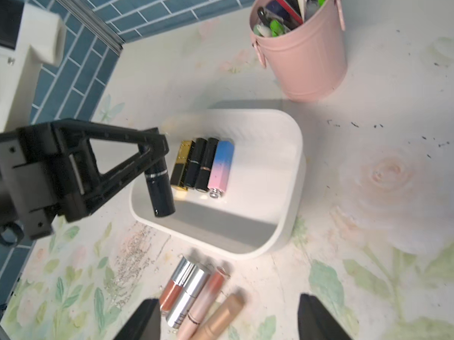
Relative to the gripper, the white storage box at [240, 225] is on the right.
Increasing the gripper's distance from the pink gloss tube at [210, 293] requires a lateral move to the right.
For the white storage box at [240, 225] versus the beige tube at [217, 322] in the camera frame, the vertical direction is up.
Toward the white storage box at [240, 225], the pink gloss tube at [210, 293] must move in the image in this vertical direction: up.
